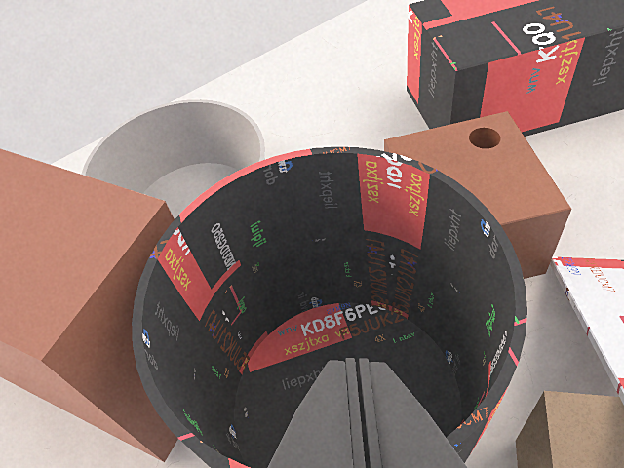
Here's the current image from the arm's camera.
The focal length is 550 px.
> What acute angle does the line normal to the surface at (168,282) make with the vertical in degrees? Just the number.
89
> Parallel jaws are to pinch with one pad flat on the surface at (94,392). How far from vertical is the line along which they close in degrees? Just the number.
90
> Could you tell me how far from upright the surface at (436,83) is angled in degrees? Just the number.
0
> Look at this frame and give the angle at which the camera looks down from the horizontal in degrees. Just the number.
52
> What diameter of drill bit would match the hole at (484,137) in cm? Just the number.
1.5
